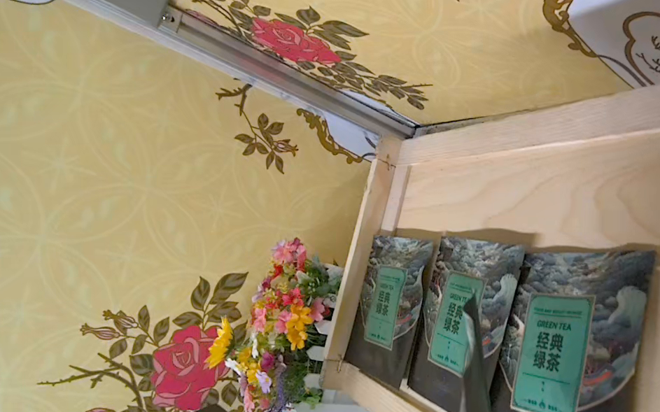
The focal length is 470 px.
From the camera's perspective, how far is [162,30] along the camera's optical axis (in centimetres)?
74.4

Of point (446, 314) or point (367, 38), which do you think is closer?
point (446, 314)

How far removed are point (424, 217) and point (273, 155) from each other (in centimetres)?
54.2

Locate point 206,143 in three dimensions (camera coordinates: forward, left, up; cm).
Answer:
(79.3, 16.8, 8.0)

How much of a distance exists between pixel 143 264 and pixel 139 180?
111 mm

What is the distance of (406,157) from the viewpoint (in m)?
0.351

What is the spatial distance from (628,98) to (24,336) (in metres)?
0.766

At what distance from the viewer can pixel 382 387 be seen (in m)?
0.293

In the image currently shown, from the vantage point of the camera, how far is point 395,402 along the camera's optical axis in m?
0.275

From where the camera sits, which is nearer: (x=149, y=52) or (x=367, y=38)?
(x=367, y=38)

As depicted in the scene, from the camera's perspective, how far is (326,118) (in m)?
0.856

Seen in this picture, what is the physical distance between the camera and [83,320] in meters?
0.743

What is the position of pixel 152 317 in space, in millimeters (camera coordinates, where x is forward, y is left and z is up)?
(769, 244, -157)

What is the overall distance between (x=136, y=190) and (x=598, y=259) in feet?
2.272

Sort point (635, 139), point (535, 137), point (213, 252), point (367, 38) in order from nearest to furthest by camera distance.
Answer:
point (635, 139) → point (535, 137) → point (367, 38) → point (213, 252)

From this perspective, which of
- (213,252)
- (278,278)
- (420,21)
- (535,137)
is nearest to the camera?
(535,137)

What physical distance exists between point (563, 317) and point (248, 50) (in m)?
0.683

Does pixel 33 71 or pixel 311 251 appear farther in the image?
pixel 311 251

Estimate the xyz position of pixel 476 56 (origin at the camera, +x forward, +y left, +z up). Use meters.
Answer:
(0.521, -0.164, 0.154)

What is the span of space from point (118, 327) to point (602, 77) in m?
0.701

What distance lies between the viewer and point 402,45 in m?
0.576

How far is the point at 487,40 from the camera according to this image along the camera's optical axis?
0.480 m

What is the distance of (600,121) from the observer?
19.4 centimetres
